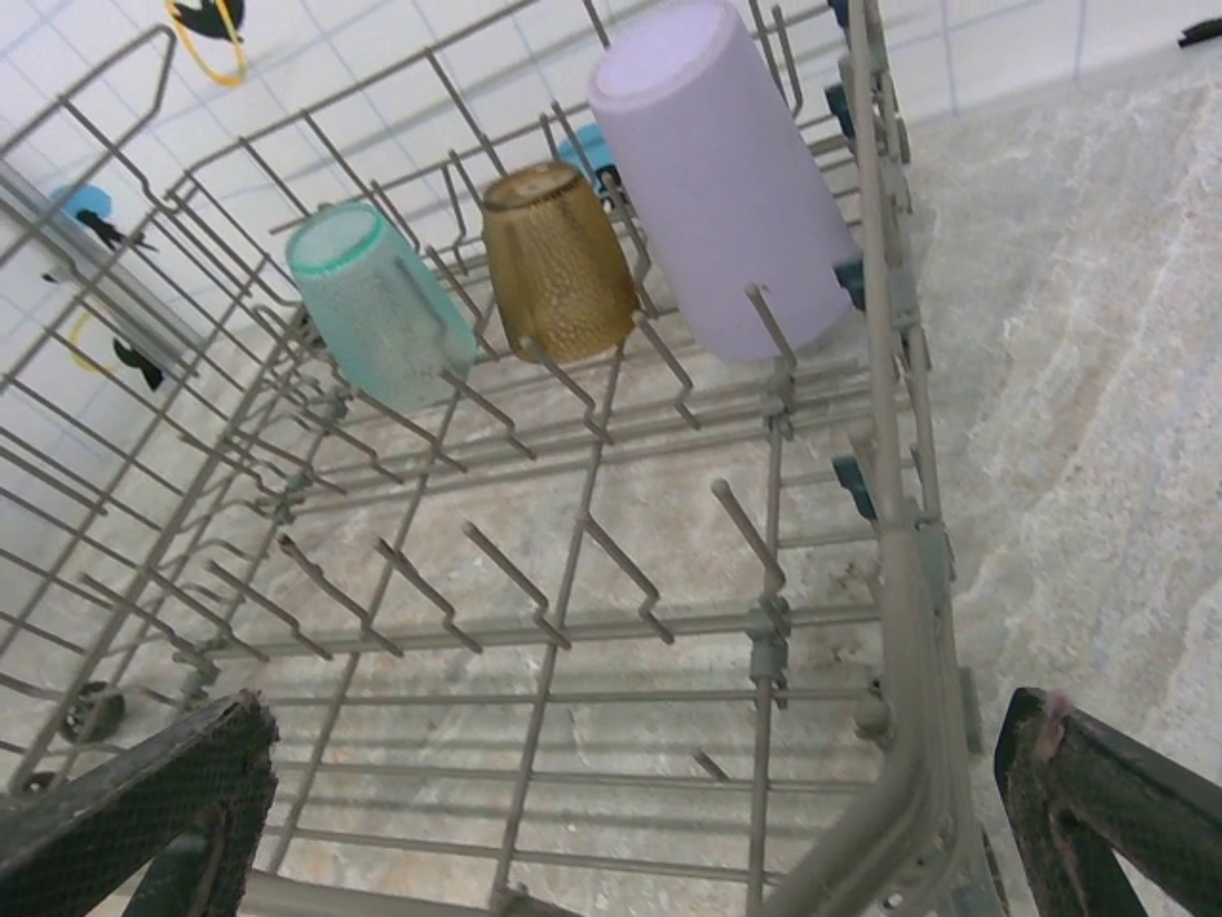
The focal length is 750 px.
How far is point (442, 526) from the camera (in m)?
0.430
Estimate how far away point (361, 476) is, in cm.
50.0
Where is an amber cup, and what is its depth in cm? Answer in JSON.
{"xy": [562, 277], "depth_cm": 35.0}
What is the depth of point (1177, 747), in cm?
21.7
